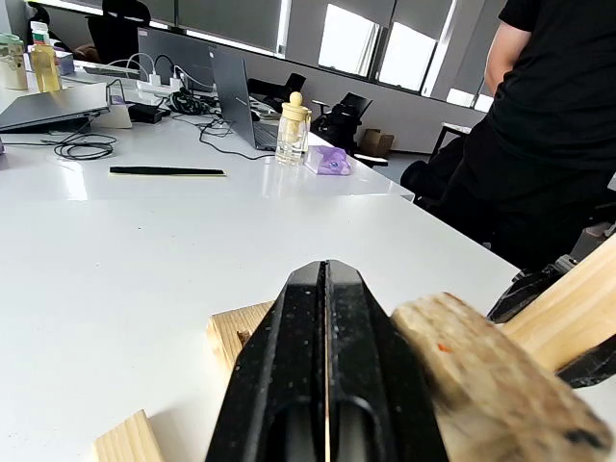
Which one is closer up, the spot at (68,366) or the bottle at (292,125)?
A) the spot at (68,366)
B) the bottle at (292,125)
A)
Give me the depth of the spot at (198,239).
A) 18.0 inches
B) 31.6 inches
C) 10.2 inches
A)
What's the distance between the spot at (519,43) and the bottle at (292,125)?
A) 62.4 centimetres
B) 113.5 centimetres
A)
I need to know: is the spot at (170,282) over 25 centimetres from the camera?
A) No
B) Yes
B)
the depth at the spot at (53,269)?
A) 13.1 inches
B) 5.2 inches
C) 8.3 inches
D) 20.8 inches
A)
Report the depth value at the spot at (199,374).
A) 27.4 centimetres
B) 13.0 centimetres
A)
